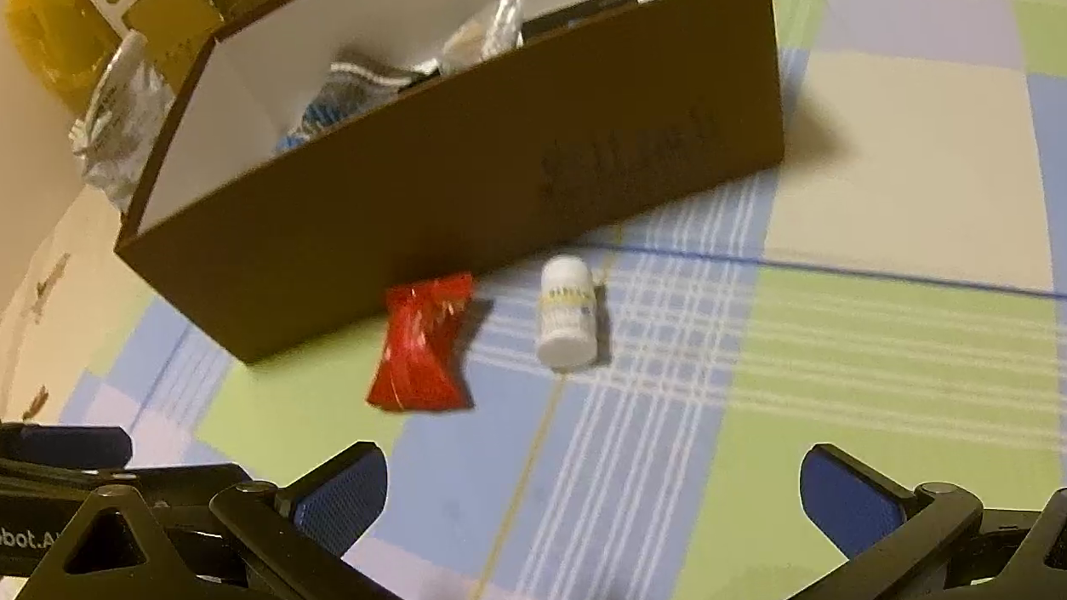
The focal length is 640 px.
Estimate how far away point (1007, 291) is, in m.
0.249
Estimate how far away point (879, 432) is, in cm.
23.5
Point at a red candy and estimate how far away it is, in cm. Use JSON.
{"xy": [413, 377], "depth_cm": 28.8}
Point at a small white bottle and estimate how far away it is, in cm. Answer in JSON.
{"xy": [564, 346], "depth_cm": 27.8}
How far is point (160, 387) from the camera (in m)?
0.360
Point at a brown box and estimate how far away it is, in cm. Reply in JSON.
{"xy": [630, 108], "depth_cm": 27.7}
